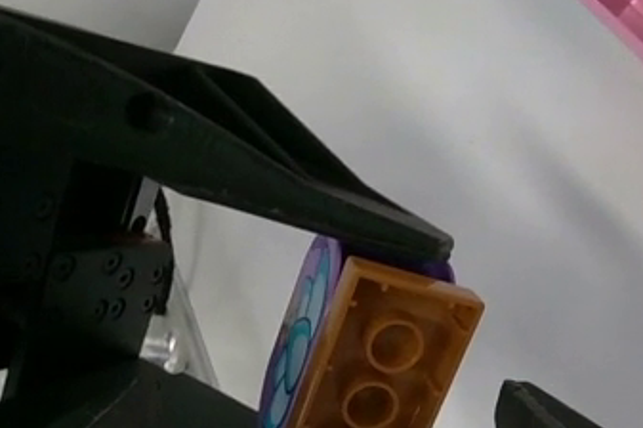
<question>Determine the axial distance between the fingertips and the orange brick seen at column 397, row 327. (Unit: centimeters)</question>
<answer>2 centimeters.</answer>
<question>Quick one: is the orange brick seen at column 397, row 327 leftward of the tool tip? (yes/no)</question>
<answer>No.</answer>
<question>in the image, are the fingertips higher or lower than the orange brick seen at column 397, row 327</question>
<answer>Lower.</answer>
